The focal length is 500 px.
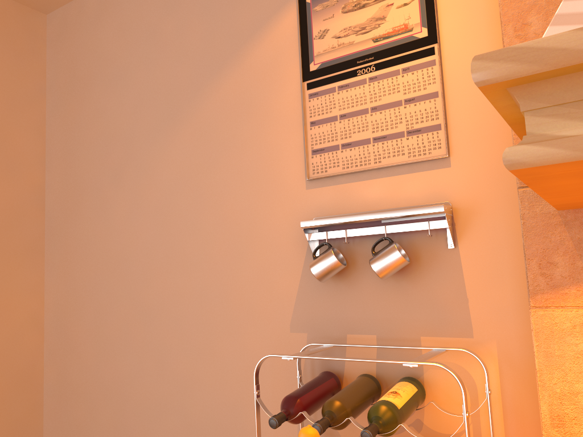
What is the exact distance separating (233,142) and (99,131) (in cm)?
72

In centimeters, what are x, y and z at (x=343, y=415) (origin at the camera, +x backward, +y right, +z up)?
(-113, 12, -44)

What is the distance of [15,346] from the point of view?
2065 mm

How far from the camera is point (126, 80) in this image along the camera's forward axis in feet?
6.54

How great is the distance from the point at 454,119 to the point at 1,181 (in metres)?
1.81

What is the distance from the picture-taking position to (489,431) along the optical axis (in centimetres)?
118

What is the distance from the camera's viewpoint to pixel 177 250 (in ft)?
5.82

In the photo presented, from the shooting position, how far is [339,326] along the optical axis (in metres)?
1.41

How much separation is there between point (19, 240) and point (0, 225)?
98mm

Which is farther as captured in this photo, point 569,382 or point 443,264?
point 443,264

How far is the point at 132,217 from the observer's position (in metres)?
1.92

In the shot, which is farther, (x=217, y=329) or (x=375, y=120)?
(x=217, y=329)

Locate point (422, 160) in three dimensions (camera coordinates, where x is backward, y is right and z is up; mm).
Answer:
(-1303, 339, 151)

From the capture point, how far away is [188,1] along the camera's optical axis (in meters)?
1.83

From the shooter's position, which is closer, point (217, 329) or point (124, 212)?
point (217, 329)

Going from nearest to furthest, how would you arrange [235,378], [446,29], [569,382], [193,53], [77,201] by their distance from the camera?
[569,382] < [446,29] < [235,378] < [193,53] < [77,201]

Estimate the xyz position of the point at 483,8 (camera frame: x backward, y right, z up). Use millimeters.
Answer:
(-1255, 476, 523)

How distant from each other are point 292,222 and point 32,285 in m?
1.31

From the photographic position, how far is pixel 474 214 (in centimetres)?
123

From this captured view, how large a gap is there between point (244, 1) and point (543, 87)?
4.41 feet

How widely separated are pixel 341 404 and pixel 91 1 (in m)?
1.94

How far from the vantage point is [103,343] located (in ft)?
6.41

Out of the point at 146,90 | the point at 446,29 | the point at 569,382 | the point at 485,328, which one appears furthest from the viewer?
the point at 146,90
